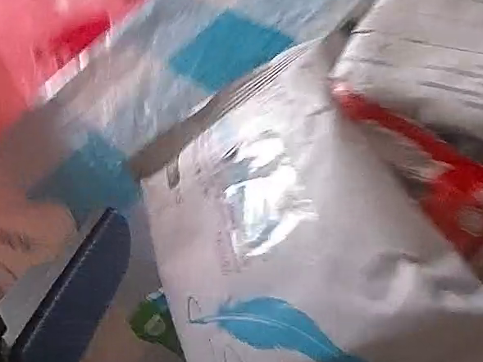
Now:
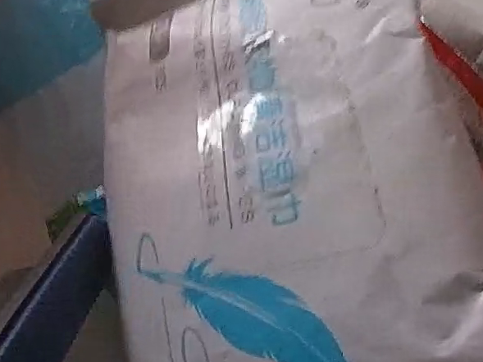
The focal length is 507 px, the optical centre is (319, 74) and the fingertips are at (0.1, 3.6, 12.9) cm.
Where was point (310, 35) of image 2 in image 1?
[261, 135]
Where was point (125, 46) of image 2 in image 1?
[153, 185]
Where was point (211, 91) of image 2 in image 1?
[210, 193]
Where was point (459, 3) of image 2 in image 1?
[397, 78]
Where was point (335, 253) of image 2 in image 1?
[303, 265]
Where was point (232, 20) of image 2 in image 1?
[214, 144]
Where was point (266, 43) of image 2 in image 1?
[236, 151]
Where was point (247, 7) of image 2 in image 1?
[222, 132]
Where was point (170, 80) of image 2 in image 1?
[184, 195]
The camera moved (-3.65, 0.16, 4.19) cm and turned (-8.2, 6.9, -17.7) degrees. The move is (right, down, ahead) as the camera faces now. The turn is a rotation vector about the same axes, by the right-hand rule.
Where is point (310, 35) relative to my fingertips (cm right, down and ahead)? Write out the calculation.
Same point in image 1: (261, 135)
Lens distortion: small
With the camera's turn undone = (261, 135) rotated by (8.2, -6.9, 17.7) degrees = (194, 33)
Disparity in x = 194 - 310 = -116 px
Pixels from centre = 194 - 319 = -125 px
Depth = (focal length * move right - pixels from centre * move ahead) / disparity = (507 * (-3.65) - (-125) * 4.19) / (-116) = (-1850.55 - (-523.75)) / (-116) = -1326.8 / (-116) = 11.4 cm
Right of the camera = (x - centre x) * depth / focal length = (310 - 319) * 11.4 / 507 = -0.2 cm
Down from the camera = (y - centre y) * depth / focal length = (35 - 74) * 11.4 / 507 = -0.9 cm
From the fingertips = (right, down, depth) - fingertips = (-0.2, -0.9, 11.4) - (0.1, 3.6, 12.9) = (-0.3, -4.5, -1.5) cm
Would the fingertips close on that exact spot? no
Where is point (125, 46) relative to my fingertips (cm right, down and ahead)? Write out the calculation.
Same point in image 1: (153, 185)
Lens distortion: too large to triangulate
Depth by eye: about 13.2 cm
Right of the camera: about -5.3 cm
Down from the camera: about -0.8 cm
From the fingertips = (right, down, depth) - fingertips = (-5.3, -0.8, 13.2) - (0.1, 3.6, 12.9) = (-5.4, -4.4, 0.3) cm
Would the fingertips close on that exact spot? no
